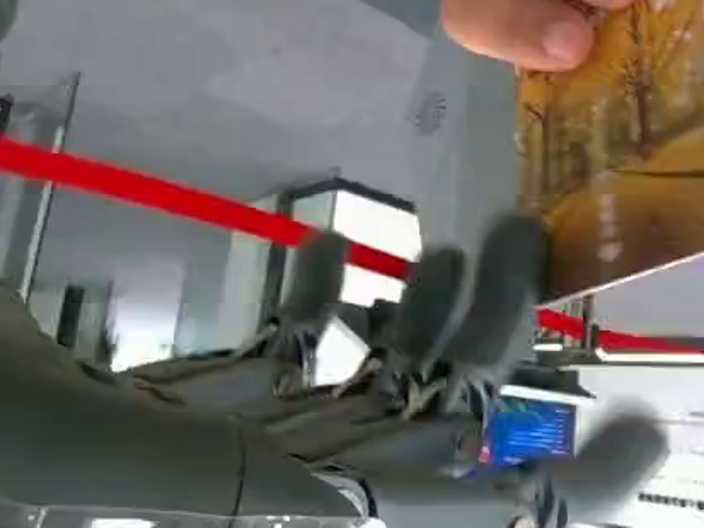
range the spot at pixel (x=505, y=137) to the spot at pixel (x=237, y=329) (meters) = 2.98
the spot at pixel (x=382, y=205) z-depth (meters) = 3.69
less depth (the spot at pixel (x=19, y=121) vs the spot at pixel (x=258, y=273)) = spot at pixel (x=19, y=121)
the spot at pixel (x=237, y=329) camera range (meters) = 4.17
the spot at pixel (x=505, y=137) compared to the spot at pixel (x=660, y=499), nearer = spot at pixel (x=505, y=137)
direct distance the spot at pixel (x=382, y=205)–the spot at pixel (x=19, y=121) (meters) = 1.59
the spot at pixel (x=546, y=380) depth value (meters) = 1.32
